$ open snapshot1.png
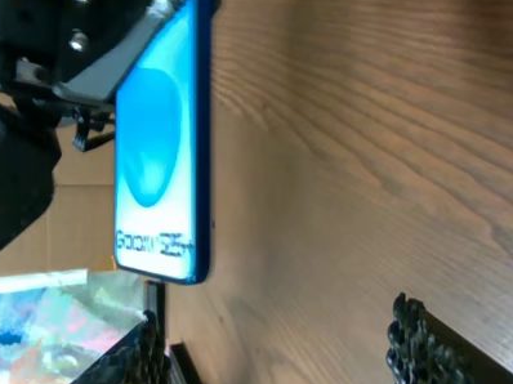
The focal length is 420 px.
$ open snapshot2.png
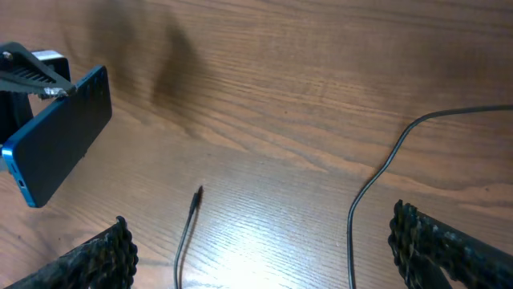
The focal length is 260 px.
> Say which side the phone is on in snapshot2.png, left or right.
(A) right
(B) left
(B) left
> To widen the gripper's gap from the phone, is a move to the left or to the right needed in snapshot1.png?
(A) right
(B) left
(A) right
